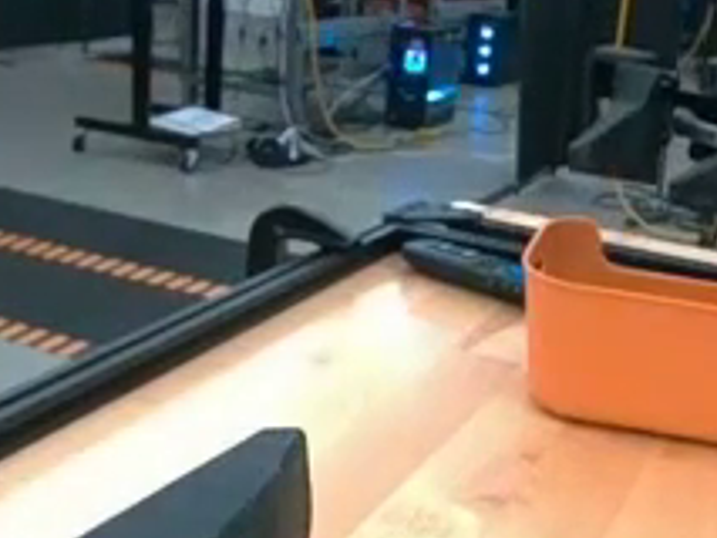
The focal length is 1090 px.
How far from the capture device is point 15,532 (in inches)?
17.37

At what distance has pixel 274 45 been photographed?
198.11 inches

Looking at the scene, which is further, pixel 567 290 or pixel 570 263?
pixel 570 263

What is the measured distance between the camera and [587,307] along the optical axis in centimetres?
50.8

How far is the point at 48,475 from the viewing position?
0.485 m

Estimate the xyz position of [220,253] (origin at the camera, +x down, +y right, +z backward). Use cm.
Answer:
(-5.0, -46.1, -386.1)

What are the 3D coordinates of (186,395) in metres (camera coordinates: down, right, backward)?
(0.065, -0.086, -0.575)

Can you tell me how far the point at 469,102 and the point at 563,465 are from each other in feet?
16.405

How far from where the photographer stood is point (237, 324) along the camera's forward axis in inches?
26.21

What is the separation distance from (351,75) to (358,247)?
4.299 meters

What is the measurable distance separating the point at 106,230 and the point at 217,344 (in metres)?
3.495

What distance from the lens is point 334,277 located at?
2.530 ft

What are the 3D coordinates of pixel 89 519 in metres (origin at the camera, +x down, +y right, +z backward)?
(0.101, -0.106, -0.451)

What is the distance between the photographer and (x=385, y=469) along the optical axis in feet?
1.659

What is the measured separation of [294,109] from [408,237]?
4.089 m

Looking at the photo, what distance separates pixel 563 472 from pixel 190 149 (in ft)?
15.588

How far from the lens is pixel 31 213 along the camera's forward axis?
422.6cm

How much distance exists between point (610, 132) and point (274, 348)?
0.244m

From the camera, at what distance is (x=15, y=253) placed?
3745mm
